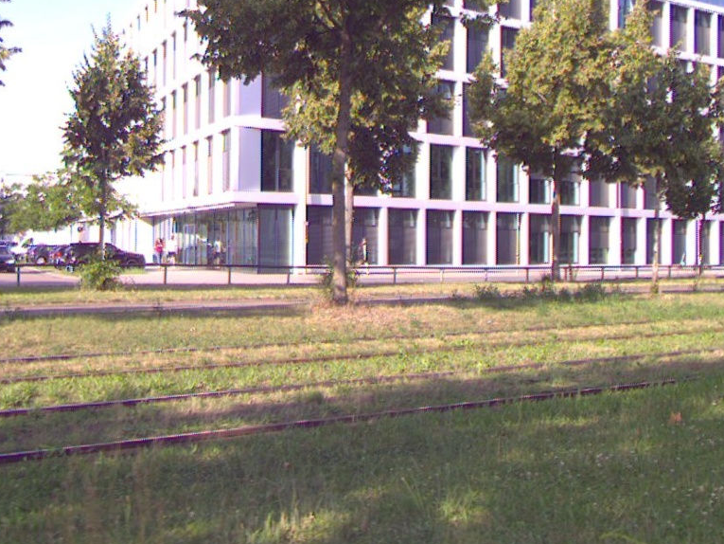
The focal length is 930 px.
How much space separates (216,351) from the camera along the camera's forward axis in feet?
35.5

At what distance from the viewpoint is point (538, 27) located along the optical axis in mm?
36392

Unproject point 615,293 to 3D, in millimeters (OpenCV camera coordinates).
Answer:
(5321, 416, 21335)

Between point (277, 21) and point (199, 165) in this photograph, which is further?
point (199, 165)

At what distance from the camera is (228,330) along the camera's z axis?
13.4 metres

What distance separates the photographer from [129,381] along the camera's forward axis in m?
8.44

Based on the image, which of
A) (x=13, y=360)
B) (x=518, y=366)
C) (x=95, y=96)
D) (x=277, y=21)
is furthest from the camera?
(x=95, y=96)

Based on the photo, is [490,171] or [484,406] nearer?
[484,406]

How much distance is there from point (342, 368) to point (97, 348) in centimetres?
312

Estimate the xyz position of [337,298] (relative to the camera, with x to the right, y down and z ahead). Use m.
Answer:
(-0.49, 0.46, 17.30)

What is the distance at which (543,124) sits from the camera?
3566 cm

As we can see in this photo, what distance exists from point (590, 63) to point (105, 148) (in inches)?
755

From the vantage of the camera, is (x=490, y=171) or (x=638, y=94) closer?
(x=638, y=94)

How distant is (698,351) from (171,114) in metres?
44.0

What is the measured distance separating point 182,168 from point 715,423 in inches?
1790

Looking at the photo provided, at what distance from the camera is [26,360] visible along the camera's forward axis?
9.75m

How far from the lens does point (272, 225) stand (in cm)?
4527

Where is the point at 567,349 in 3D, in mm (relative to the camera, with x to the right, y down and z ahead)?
(2485, 908, 12274)

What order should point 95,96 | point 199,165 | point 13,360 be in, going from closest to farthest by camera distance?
point 13,360, point 95,96, point 199,165

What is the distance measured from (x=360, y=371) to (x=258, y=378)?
110 cm

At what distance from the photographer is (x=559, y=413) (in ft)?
25.3

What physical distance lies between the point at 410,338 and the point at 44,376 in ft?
18.4

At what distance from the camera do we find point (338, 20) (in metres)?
17.3
